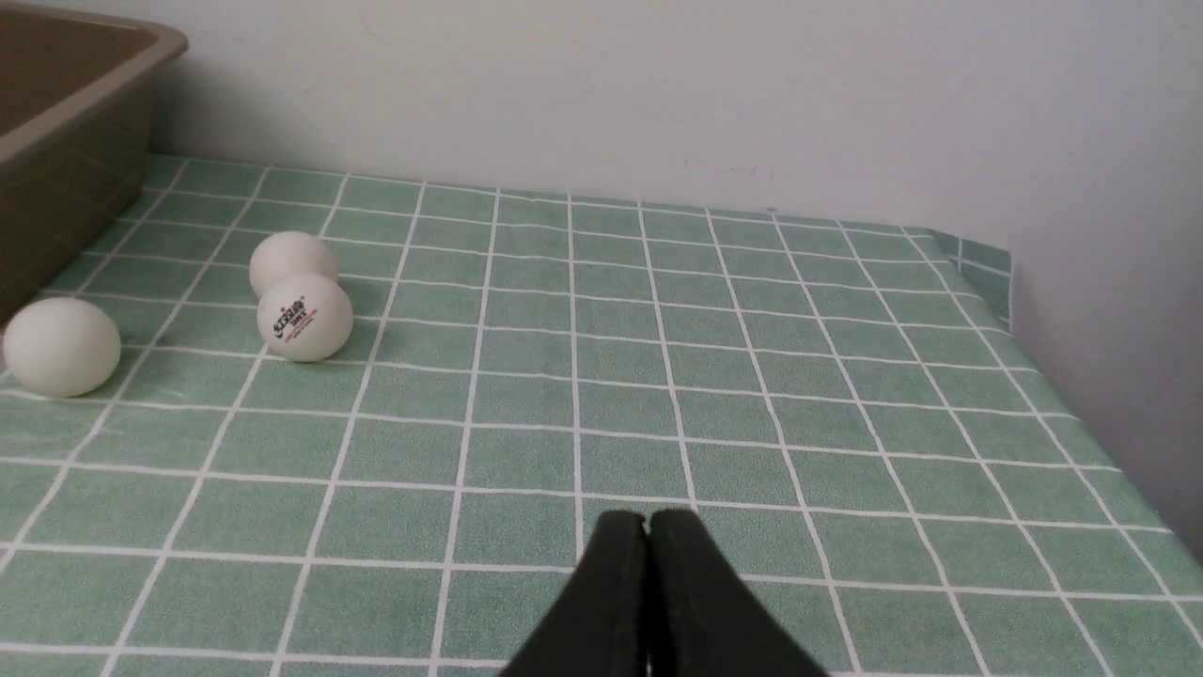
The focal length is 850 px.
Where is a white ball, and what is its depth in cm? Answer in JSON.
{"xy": [60, 335], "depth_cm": 33.0}
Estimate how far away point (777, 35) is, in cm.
51.9
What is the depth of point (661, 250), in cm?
52.4
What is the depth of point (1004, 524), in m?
0.361
